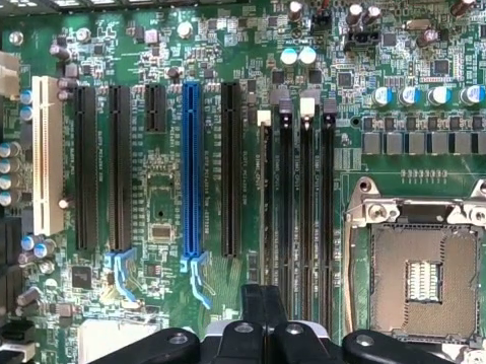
Input: I'm wondering whether the empty processor socket located at column 427, row 280 is less wide than 11 cm. (Y/N)
Output: Y
Input: Measure the straight-line distance from the empty processor socket located at column 427, row 280 to the motherboard located at column 158, row 202. (Unit: centimeters) Roughly is fine. Number only.
Output: 14
